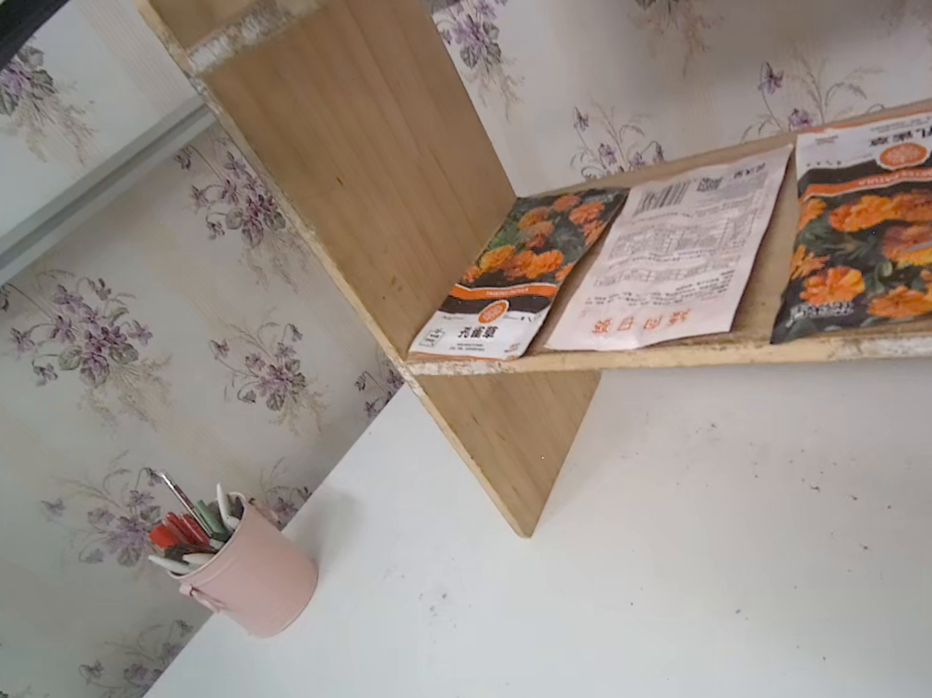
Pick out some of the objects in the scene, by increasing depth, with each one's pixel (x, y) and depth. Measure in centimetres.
1. orange flower seed packet: [497, 307], 43.5 cm
2. pink pen cup: [260, 579], 61.2 cm

